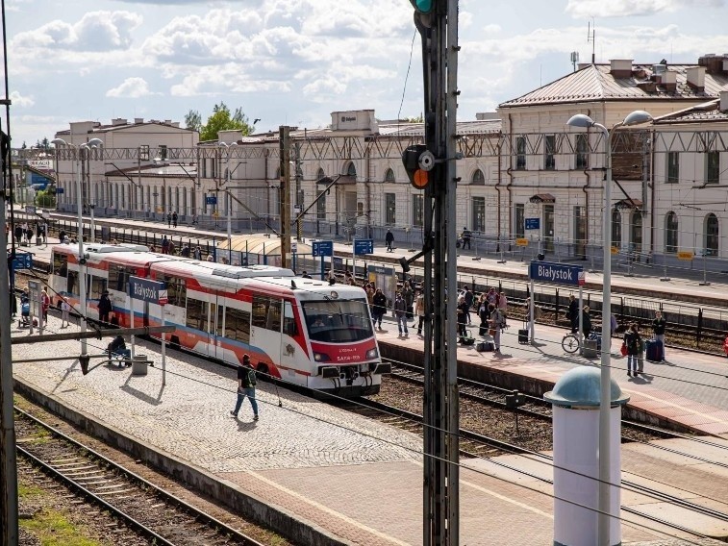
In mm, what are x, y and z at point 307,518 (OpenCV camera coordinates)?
(-762, 3298, 16114)

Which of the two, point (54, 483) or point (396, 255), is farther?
point (396, 255)

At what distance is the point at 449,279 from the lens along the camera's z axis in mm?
11910

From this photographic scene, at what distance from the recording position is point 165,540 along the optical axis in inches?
645

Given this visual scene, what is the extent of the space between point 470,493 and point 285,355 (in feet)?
28.7

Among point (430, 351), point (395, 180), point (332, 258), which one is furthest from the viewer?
point (395, 180)

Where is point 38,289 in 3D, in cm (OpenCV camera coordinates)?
(-947, 49, 3502)

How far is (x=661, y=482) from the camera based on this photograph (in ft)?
60.4

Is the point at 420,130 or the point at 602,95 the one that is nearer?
the point at 602,95

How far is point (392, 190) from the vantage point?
64993mm

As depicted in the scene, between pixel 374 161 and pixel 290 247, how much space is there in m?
25.0

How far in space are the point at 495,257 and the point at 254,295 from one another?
29481 millimetres

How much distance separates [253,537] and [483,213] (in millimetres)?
44034

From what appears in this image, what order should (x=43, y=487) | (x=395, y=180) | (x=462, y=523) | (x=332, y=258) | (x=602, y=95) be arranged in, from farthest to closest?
(x=395, y=180) > (x=602, y=95) > (x=332, y=258) > (x=43, y=487) > (x=462, y=523)

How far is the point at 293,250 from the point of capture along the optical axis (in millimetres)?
42732

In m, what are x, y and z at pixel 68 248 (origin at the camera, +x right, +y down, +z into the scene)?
(-9.80, -0.81, 39.90)

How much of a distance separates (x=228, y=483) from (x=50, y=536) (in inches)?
108

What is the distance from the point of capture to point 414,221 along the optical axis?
64.0 metres

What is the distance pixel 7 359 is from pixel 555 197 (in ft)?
148

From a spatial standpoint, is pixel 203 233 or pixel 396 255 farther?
pixel 203 233

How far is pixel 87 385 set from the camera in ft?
90.0

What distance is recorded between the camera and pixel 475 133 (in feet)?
191

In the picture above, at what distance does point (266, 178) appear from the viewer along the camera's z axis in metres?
77.8
